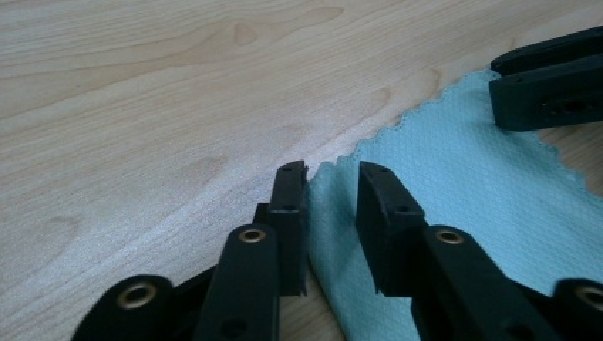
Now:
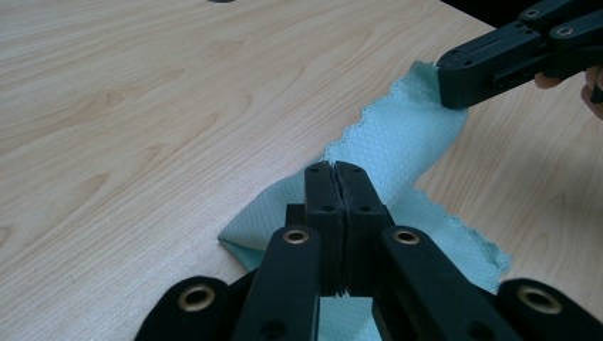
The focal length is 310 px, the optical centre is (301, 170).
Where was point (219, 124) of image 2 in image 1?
[392, 109]
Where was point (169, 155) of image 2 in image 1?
[317, 147]
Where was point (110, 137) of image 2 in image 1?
[233, 95]
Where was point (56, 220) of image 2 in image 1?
[142, 225]
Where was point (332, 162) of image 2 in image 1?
moved
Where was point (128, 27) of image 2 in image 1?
out of view
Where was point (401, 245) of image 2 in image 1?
on the gripper
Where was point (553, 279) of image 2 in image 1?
out of view
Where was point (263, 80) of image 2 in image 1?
[457, 48]
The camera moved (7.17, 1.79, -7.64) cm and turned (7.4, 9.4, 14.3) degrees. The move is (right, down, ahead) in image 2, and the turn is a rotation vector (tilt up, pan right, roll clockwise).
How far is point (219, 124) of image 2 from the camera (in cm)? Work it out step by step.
Match in image 1: (392, 109)
Lens distortion: small
With the camera's turn undone = (392, 109) rotated by (-7.4, -9.4, -14.3) degrees = (326, 137)
Disparity in x = 326 - 219 = 107 px
Pixels from centre = 326 - 301 = 25 px
Depth = (focal length * move right - pixels from centre * move ahead) / disparity = (310 * 7.17 - 25 * (-7.64)) / 107 = (2222.7 - (-191)) / 107 = 2413.7 / 107 = 22.6 cm
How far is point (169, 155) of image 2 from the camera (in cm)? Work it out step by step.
Match in image 1: (317, 147)
Lens distortion: small
With the camera's turn undone = (317, 147) rotated by (-7.4, -9.4, -14.3) degrees = (265, 190)
Disparity in x = 265 - 169 = 96 px
Pixels from centre = 265 - 301 = -36 px
Depth = (focal length * move right - pixels from centre * move ahead) / disparity = (310 * 7.17 - (-36) * (-7.64)) / 96 = (2222.7 - 275.04) / 96 = 1947.66 / 96 = 20.3 cm
